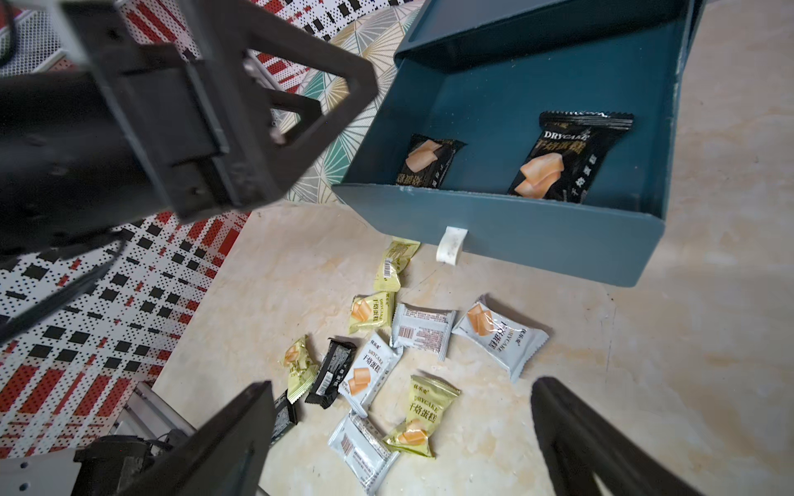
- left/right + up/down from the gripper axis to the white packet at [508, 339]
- right by 0.111 m and down by 0.122 m
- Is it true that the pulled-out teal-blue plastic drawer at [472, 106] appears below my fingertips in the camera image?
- no
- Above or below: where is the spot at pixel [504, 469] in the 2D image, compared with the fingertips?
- below
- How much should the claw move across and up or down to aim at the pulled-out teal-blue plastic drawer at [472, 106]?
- right by 0.064 m and up by 0.080 m
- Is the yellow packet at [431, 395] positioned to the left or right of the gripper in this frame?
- right
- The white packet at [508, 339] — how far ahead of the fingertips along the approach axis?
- 0.153 m
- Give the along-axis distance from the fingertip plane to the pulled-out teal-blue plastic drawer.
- 0.216 m
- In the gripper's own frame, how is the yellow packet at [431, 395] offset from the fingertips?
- right by 0.032 m, down by 0.174 m and forward by 0.132 m
